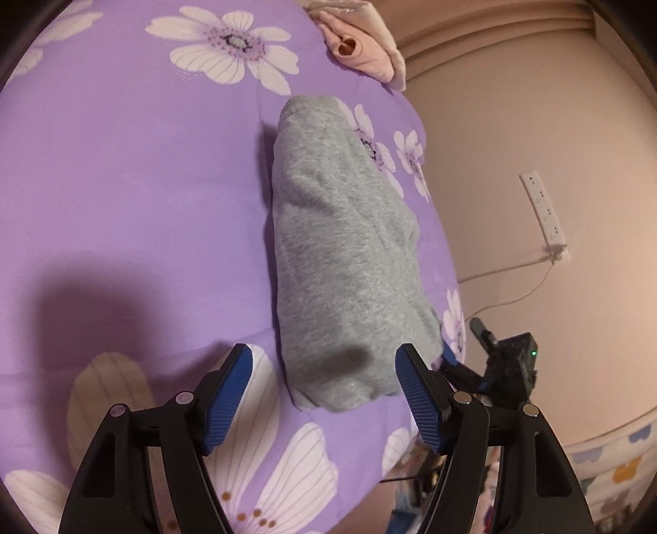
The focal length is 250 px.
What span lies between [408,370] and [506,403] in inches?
10.15

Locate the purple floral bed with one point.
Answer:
(123, 164)

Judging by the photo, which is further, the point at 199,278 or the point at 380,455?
the point at 380,455

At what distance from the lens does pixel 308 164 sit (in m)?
0.16

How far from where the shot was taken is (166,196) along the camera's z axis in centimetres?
11.4

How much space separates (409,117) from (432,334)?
2.285ft

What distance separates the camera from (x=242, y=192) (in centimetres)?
16.0

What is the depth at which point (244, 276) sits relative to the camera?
14.2 centimetres

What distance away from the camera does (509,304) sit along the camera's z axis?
32.92 inches

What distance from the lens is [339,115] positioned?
181 millimetres

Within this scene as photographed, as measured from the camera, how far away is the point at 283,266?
156 millimetres

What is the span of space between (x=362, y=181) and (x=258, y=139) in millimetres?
99

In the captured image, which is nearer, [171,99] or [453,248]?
[171,99]

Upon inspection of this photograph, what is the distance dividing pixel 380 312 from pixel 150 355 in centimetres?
12.3

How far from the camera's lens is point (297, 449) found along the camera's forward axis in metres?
0.14

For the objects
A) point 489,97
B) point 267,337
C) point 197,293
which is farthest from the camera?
point 489,97

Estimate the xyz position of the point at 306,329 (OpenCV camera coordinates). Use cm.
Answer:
(-1.2, 2.7, 14.3)

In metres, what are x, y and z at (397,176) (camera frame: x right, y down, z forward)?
(0.148, -0.223, 0.486)
